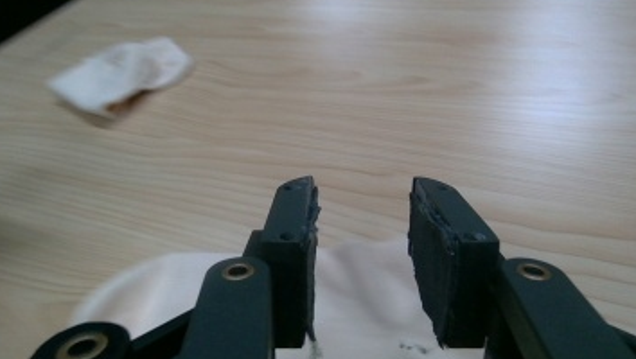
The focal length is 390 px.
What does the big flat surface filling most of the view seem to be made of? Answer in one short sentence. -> It seems to be made of light wood or a wood-look laminate.
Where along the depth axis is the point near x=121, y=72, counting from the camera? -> 314 mm
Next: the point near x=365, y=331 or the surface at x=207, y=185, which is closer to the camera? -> the point near x=365, y=331
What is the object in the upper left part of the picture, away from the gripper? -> A crumpled white cloth or tissue
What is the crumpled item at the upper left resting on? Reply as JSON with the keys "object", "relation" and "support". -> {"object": "crumpled white cloth or tissue", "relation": "on", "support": "wood-grain surface"}
